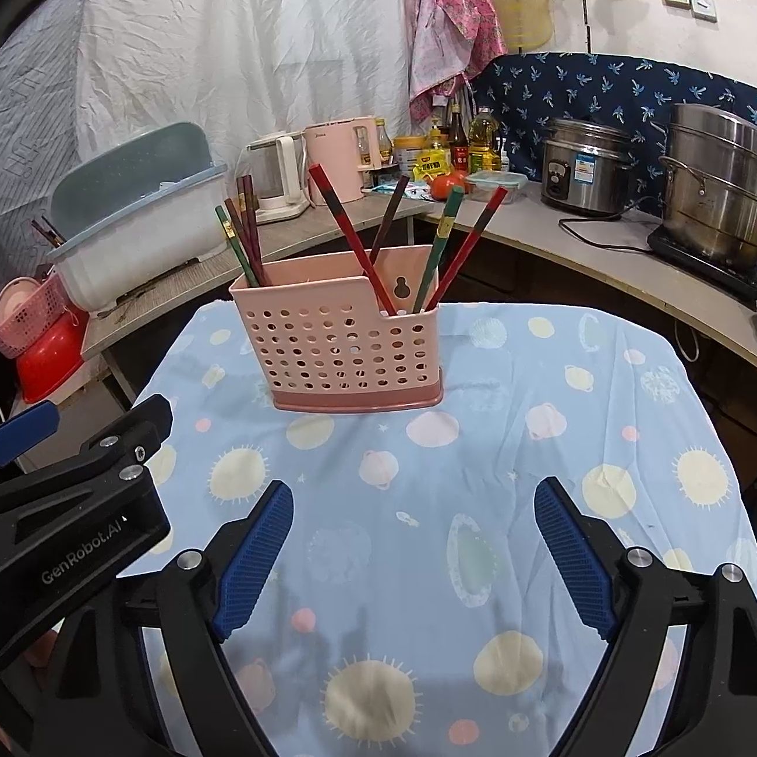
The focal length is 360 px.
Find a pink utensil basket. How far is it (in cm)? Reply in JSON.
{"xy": [329, 353], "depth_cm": 32.5}
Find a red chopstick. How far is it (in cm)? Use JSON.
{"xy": [316, 169], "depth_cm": 19.1}
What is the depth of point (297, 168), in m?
0.708
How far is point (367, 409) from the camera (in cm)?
36.7
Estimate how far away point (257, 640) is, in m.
0.200
